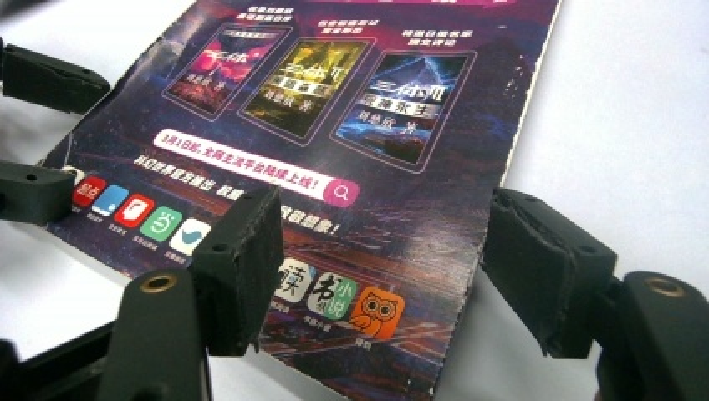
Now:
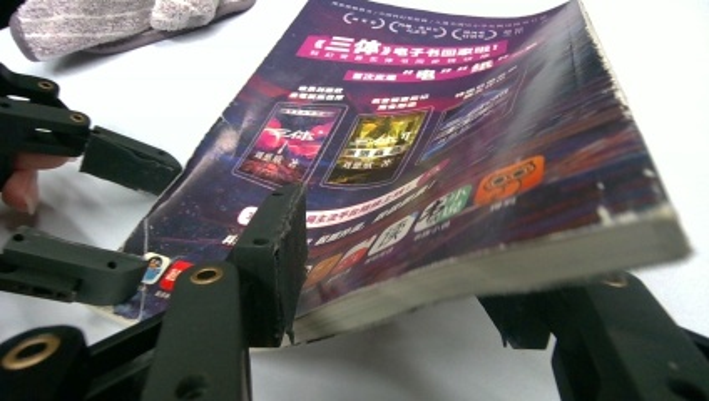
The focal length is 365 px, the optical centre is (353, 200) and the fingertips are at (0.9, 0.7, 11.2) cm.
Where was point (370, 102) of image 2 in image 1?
[316, 25]
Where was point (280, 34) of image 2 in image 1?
out of view
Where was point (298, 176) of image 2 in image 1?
[220, 99]
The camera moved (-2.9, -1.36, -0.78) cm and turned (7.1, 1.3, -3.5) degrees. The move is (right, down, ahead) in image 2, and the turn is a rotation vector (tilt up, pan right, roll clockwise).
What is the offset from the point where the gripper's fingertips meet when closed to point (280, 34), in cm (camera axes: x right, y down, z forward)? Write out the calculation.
In image 1: out of view, so can't triangulate
Depth ≈ 28.5 cm
Right of the camera ≈ -5.8 cm
Down from the camera ≈ -13.1 cm
From the fingertips = (right, down, depth) - fingertips = (-5.8, -13.1, 28.5) - (0.9, 0.7, 11.2) = (-6.7, -13.8, 17.3) cm
Is that point where the fingertips would close? no
